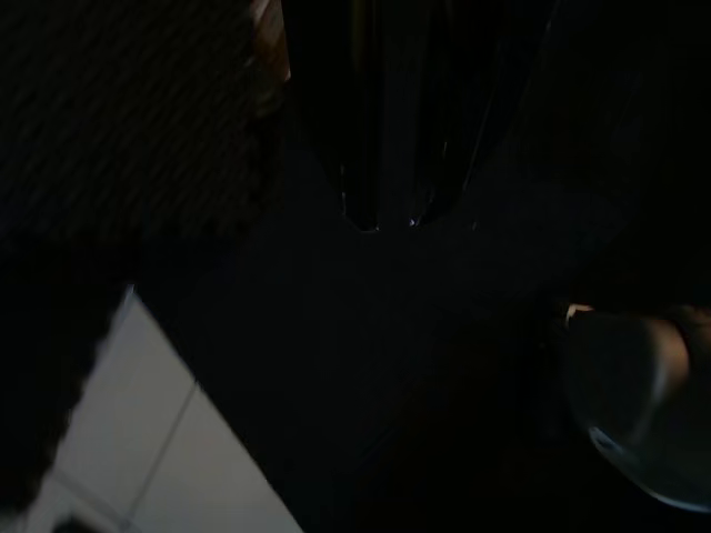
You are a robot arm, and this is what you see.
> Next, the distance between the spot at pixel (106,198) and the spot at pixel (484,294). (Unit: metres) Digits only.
0.515
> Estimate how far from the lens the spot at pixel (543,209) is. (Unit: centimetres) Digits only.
58.9
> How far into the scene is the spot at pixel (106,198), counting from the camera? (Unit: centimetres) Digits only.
57.5
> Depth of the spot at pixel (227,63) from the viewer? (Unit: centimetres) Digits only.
62.6
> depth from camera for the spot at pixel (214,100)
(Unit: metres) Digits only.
0.627
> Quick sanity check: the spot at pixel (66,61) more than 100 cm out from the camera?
nope
